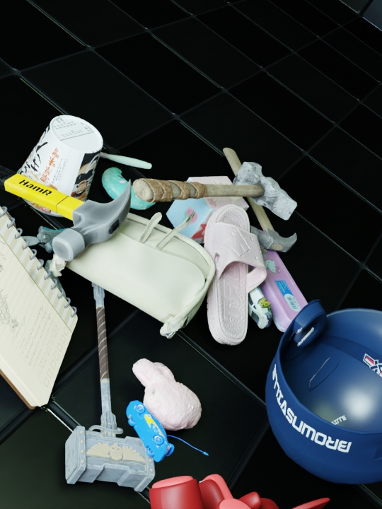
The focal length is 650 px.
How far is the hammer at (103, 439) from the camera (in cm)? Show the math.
Edge pixels: (94, 283), (94, 481)
Actual span across the view ≈ 26.1 cm
Apparent span = 481 - 283 = 198 px
Depth = focal length · actual span / apparent span = 650 · 26.1 / 198 = 85.7 cm
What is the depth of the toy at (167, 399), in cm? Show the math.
Edge pixels: (135, 362), (193, 426)
Actual span across the view ≈ 11.3 cm
Apparent span = √((193 - 135)² + (426 - 362)²) = 86 px
Depth = focal length · actual span / apparent span = 650 · 11.3 / 86 = 85.4 cm
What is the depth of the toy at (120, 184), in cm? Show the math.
Edge pixels: (104, 170), (144, 210)
Actual span across the view ≈ 9.8 cm
Apparent span = √((144 - 104)² + (210 - 170)²) = 57 px
Depth = focal length · actual span / apparent span = 650 · 9.8 / 57 = 111.8 cm
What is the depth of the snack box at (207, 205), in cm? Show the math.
Edge pixels: (171, 225), (231, 182)
Actual span across the view ≈ 12.9 cm
Apparent span = √((231 - 171)² + (225 - 182)²) = 74 px
Depth = focal length · actual span / apparent span = 650 · 12.9 / 74 = 113.3 cm
